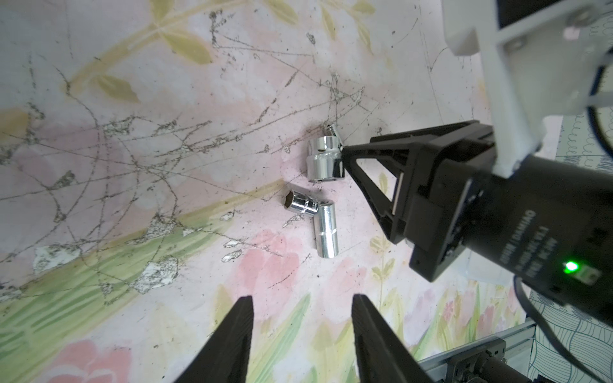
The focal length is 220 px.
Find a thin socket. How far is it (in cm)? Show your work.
Position in the image: (324, 221)
Opposite edges: (322, 200), (328, 258)
Size in pixels = sqrt((328 - 322)**2 + (258 - 200)**2) = 58 px
Real size ~ 4.9 cm
Depth = focal length * real size / size in pixels = 220 * 4.9 / 58 = 18.6 cm
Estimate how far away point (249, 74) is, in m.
0.162
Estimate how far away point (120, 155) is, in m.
0.130
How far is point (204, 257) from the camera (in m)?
0.158
